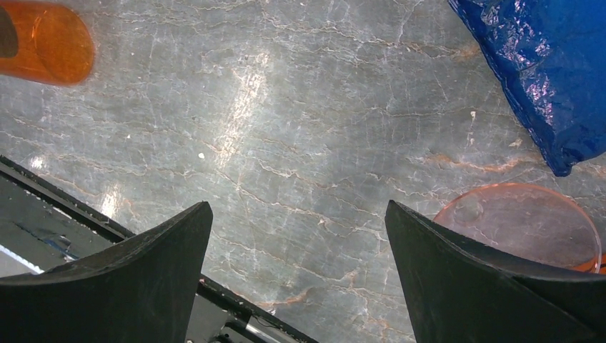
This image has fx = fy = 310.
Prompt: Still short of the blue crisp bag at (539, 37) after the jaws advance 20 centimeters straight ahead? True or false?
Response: False

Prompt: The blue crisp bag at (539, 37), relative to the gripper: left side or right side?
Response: right

